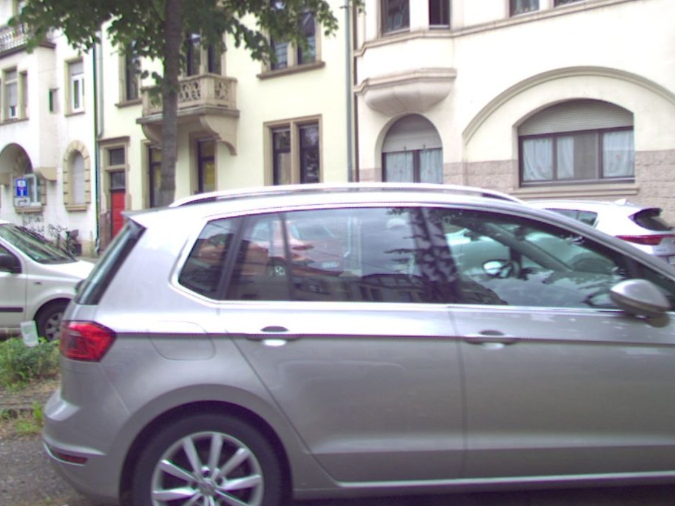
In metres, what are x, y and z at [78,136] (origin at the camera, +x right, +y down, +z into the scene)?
(-9.88, -4.34, 27.29)

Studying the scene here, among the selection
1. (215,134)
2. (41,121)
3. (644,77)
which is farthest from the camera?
(41,121)

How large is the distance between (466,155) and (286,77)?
628cm

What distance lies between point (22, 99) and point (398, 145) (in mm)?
18337

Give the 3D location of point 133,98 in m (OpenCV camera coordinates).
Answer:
(-7.32, -5.38, 25.61)

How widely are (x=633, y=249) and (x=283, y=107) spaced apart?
1753cm

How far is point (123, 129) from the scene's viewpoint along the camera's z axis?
25.4 metres

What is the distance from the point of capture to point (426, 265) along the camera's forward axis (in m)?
3.26

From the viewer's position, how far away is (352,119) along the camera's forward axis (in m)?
18.7

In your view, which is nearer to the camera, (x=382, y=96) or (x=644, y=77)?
(x=644, y=77)

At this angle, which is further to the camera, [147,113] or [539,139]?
[147,113]

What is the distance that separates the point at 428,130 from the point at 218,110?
22.2 feet

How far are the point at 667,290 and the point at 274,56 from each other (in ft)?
15.2

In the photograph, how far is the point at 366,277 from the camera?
15.0 ft

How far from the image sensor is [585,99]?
15025 millimetres

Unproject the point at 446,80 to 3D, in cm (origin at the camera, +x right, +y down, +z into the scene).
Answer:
(250, -384, 1641)

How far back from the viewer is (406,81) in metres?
16.6

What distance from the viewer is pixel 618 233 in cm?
340

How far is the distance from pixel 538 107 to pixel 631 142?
2.01 metres

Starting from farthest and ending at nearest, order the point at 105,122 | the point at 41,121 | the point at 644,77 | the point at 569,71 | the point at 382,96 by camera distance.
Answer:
the point at 41,121 > the point at 105,122 > the point at 382,96 > the point at 569,71 > the point at 644,77

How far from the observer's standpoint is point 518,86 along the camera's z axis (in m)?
15.5

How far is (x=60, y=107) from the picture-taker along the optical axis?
2808 cm

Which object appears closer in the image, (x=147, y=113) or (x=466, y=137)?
(x=466, y=137)
